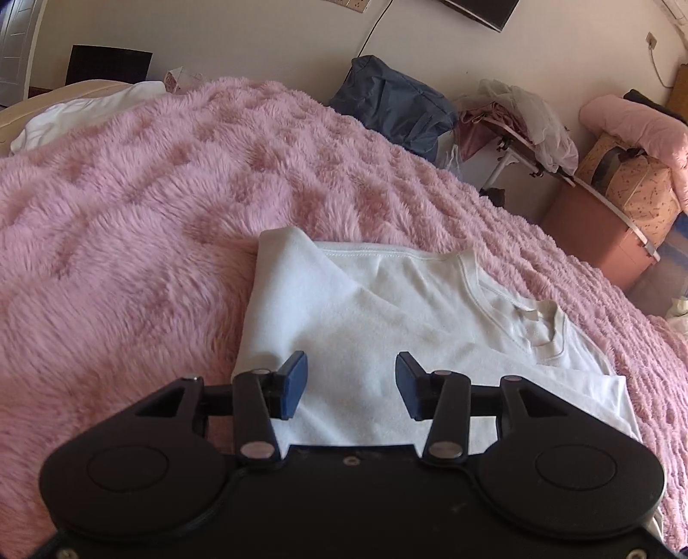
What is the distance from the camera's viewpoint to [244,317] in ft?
0.56

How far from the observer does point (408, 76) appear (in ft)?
3.76

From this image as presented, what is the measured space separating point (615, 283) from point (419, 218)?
1396mm

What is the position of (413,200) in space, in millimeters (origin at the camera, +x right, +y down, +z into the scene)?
(83, -110, 426)

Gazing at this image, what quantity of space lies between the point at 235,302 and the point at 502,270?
32.6 cm

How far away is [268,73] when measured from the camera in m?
1.26

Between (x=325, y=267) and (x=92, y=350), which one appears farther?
(x=325, y=267)

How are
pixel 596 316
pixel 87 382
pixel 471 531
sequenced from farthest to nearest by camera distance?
pixel 596 316 > pixel 87 382 > pixel 471 531

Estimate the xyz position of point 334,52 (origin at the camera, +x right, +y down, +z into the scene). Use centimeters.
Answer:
(-8.9, -106.4, 121.6)

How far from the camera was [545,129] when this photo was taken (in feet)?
3.28

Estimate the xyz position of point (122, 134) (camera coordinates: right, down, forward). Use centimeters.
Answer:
(-22.1, -14.0, 22.4)

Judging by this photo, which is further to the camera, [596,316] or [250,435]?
[596,316]

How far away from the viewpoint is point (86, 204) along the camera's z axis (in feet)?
0.50

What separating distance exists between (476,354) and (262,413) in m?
0.20

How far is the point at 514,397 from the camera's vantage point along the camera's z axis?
0.262 ft

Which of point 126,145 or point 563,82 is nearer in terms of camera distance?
point 126,145

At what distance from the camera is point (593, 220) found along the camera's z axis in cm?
116.1

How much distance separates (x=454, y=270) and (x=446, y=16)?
147.3 cm

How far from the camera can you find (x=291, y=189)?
29.7cm

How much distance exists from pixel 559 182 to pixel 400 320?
1.72m

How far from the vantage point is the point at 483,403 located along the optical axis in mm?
93

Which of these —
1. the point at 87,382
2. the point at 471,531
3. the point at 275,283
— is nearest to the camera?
the point at 471,531

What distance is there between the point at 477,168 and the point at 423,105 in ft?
1.51
